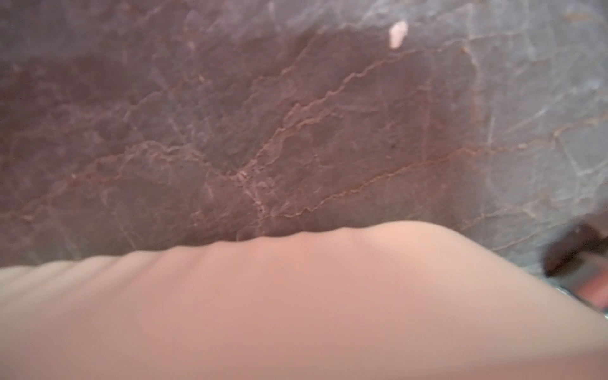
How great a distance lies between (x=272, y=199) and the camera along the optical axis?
84 mm

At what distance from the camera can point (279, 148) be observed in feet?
0.26

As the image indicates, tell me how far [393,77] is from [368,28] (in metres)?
0.02

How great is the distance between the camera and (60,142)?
7.6 centimetres

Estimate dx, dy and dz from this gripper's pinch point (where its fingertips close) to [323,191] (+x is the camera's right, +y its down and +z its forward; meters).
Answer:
(0.008, -0.049, -0.012)

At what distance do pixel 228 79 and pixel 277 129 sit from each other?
22mm

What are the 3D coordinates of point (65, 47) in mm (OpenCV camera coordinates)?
(-75, -42, 68)

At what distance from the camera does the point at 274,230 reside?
87 mm

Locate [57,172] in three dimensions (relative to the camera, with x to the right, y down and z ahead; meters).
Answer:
(-0.090, -0.006, 0.078)

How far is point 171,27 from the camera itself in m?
0.07

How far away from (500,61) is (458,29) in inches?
0.73

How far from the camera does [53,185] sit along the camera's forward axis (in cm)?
8.0

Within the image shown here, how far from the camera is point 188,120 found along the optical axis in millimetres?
75

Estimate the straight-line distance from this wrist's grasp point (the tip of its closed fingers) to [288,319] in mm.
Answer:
52

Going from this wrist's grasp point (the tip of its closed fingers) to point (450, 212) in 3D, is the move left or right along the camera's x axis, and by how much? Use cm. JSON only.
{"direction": "right", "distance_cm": 6.1}

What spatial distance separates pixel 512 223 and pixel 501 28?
0.07m

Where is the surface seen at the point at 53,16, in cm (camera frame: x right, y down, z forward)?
(-7.6, -4.9, 6.5)

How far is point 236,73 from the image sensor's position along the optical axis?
71 millimetres

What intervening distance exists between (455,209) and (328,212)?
0.05 m

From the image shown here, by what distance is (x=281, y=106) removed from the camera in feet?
0.24

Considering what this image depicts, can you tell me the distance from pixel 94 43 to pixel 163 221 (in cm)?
5.9
